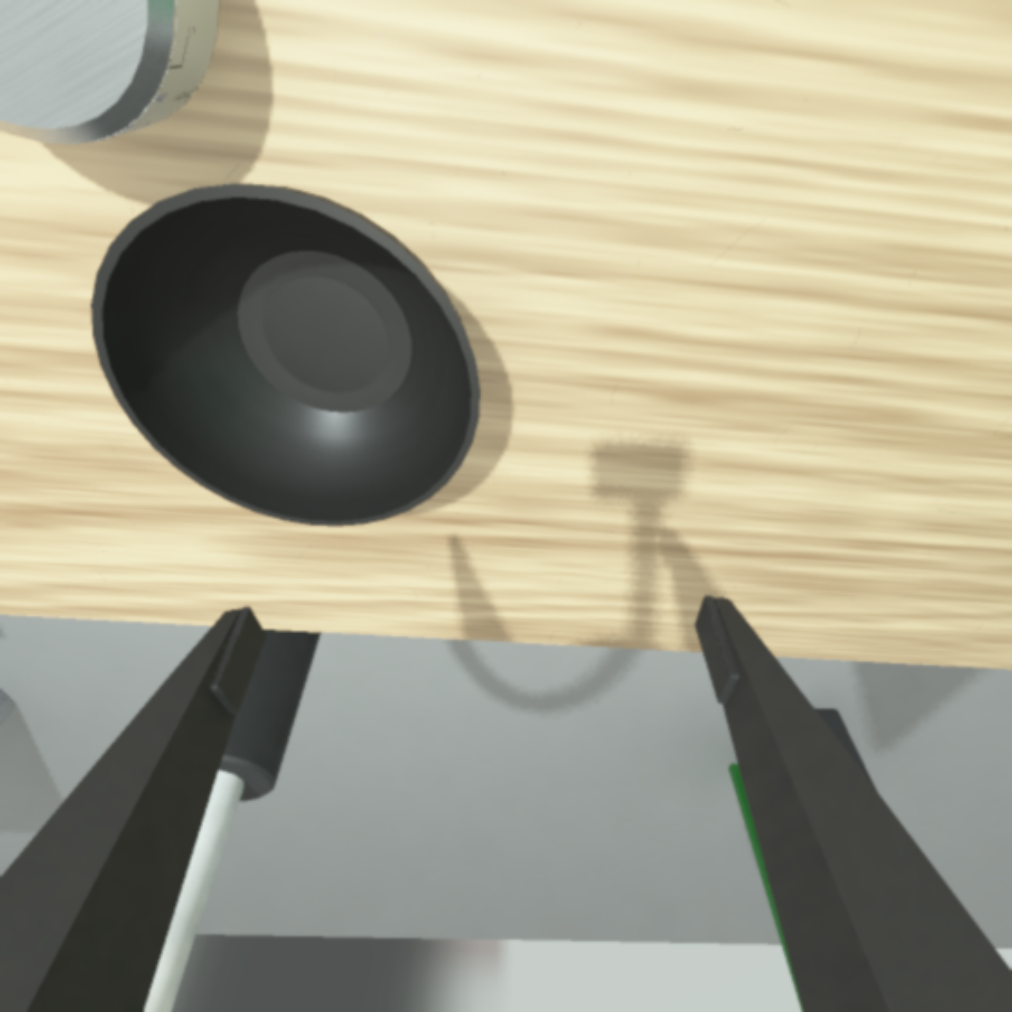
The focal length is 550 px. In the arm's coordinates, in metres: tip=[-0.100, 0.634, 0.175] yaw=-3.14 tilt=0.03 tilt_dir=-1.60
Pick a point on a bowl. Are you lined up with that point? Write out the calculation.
Bowl: pixel (286, 355)
Going straight down, the gripper lands at: (488, 357)
Offset right in the picture ≈ -0.079 m
Offset up in the picture ≈ 0.006 m
Picture right, in the arm's axes = (cos(yaw), sin(yaw)) = (cos(-3.14), sin(-3.14)) = (-1.000, -0.002)
Picture up, in the arm's axes = (-sin(yaw), cos(yaw)) = (0.002, -1.000)
Move = offset right * picture right + offset up * picture up = -0.079 * (-1.000, -0.002) + 0.006 * (0.002, -1.000) = (0.079, -0.006) m
Target = tip + move = (-0.100, 0.634) + (0.079, -0.006) = (-0.021, 0.628) m
Distance to move = sqrt(0.079^2 + (-0.006)^2) = 0.079 m
Lined up (within 0.02 m)? 0.079 >= 0.02, so no
